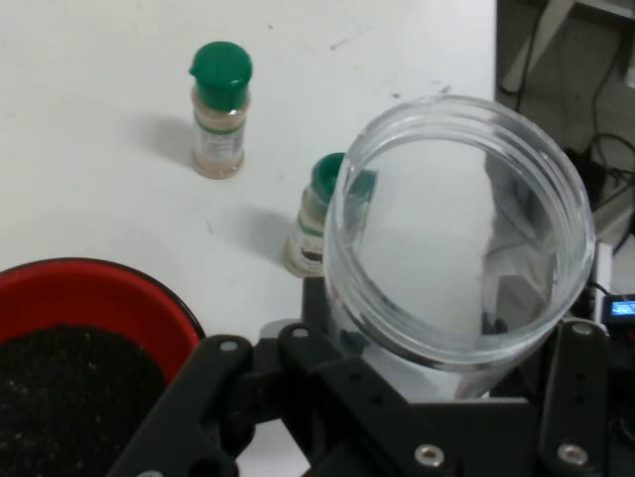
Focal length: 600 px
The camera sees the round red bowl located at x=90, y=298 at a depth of 34.7 cm.
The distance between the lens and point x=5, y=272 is 32.3 cm.
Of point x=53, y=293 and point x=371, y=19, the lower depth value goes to point x=53, y=293.
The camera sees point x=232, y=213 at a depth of 43.3 cm.
